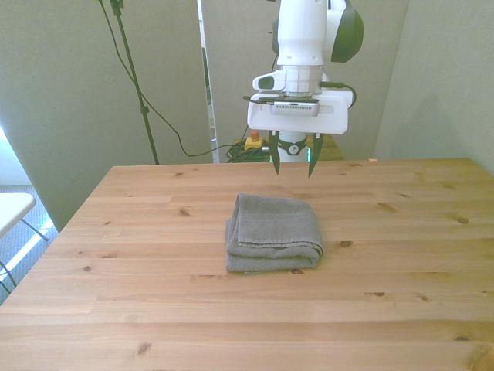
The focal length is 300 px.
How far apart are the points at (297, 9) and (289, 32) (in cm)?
3.6
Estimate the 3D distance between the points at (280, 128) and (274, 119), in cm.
2.3
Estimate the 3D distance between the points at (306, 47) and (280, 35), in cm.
5.4
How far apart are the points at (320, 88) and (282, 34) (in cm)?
12.0
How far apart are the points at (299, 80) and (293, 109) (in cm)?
6.4
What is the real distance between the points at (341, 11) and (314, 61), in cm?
14.1
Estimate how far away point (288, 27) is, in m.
0.517
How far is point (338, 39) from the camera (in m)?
0.583
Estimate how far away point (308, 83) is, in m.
0.545
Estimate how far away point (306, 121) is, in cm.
59.5
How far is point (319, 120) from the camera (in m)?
0.589
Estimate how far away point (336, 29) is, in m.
0.577
